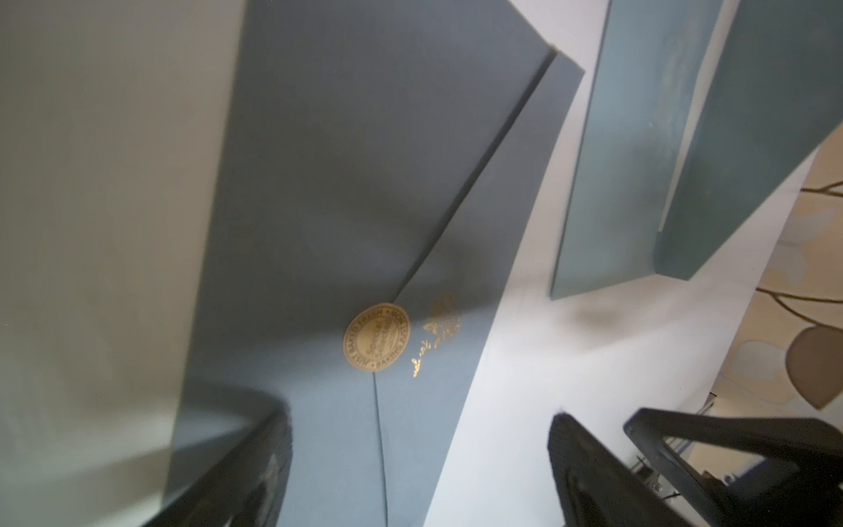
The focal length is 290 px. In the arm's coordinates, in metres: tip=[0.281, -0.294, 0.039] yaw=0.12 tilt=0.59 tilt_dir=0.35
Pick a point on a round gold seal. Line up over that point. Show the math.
Round gold seal: pixel (377, 337)
Spot straight below the gripper: (387, 383)
Offset right in the picture ≈ -0.003 m
Offset up in the picture ≈ 0.020 m
Picture right, in the arm's axes = (cos(yaw), sin(yaw)) = (cos(0.12), sin(0.12)) = (0.993, 0.120)
Picture up, in the arm's axes = (-sin(yaw), cos(yaw)) = (-0.120, 0.993)
Move = offset right × picture right + offset up × picture up = -0.003 × (0.993, 0.120) + 0.020 × (-0.120, 0.993) = (-0.005, 0.019) m
Target = tip + move = (0.281, -0.294) + (-0.005, 0.019) = (0.276, -0.275) m
Length of the move = √((-0.005)² + 0.019²) = 0.01965 m
Lined up before moving (within 0.02 m)? 0.01965 < 0.02, so yes
